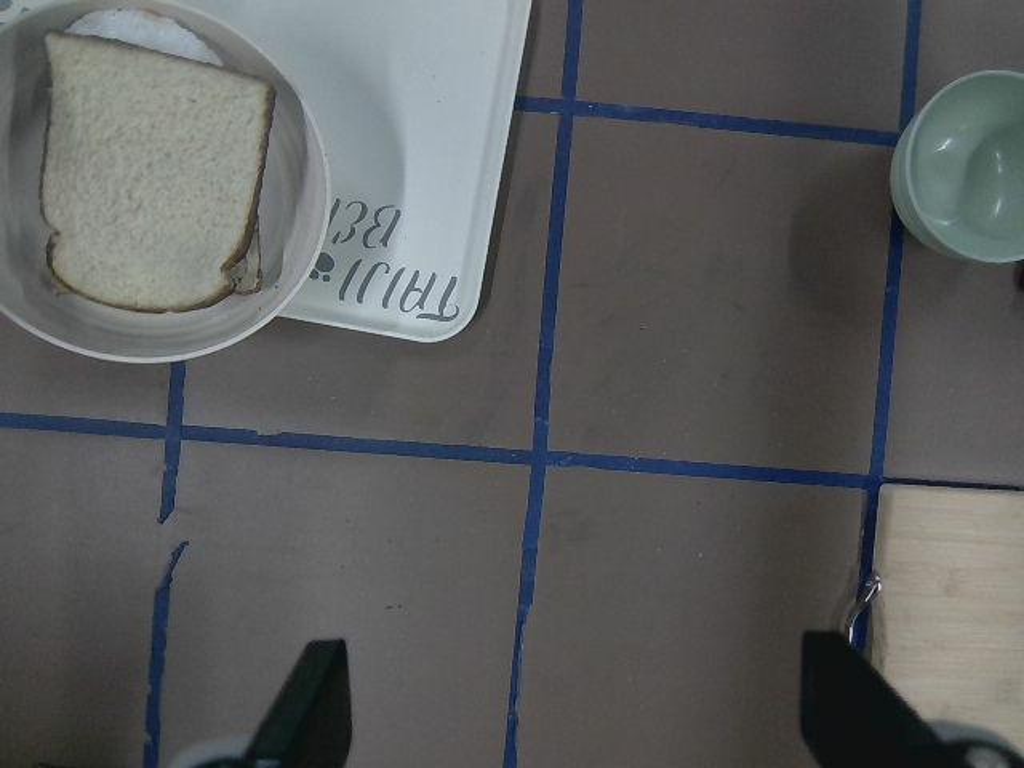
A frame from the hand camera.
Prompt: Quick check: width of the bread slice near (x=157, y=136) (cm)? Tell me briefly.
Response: Just about 11.7 centimetres.

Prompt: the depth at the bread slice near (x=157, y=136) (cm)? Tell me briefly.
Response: I'd estimate 41.9 centimetres.

